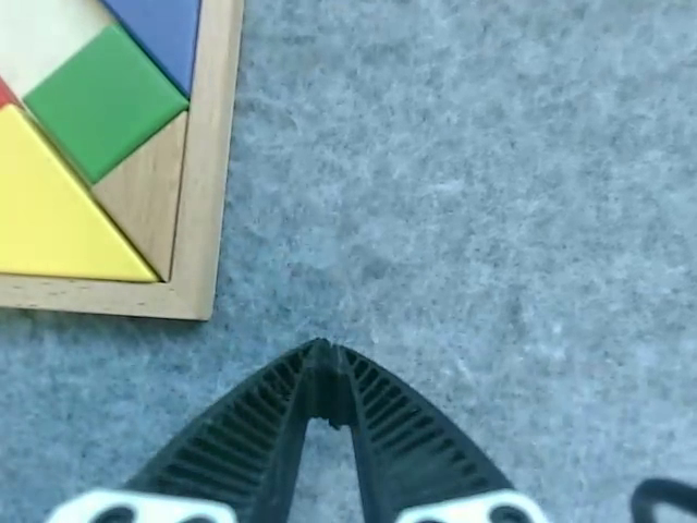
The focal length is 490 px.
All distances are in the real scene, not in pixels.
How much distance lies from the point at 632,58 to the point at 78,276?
16.7cm

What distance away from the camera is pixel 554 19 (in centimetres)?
14.5

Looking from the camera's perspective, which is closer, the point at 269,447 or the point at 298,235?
the point at 269,447

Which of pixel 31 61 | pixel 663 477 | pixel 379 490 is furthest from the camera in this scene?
pixel 31 61

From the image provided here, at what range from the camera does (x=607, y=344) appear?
0.133m

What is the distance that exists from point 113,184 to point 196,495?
91 mm

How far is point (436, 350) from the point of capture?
0.441ft

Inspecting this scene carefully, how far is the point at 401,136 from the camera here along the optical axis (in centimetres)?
14.3

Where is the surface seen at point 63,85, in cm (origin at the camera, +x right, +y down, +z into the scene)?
(-8.4, -5.0, 13.9)

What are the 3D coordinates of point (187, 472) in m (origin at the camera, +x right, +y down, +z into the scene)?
(-0.029, 0.035, 0.083)

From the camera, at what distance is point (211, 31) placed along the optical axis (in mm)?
141

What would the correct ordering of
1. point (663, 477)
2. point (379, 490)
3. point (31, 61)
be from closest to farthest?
point (379, 490)
point (663, 477)
point (31, 61)

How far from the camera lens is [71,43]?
0.149m

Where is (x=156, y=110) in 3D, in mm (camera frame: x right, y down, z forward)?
(-57, -42, 137)

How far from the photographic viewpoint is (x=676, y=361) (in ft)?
0.431

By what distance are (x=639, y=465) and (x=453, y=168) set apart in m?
0.093

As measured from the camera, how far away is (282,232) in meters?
0.141

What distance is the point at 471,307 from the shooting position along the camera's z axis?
136mm

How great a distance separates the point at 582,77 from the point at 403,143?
55 mm

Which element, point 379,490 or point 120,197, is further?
point 120,197

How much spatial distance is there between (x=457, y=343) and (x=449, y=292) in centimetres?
1.4

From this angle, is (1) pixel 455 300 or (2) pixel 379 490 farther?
(1) pixel 455 300
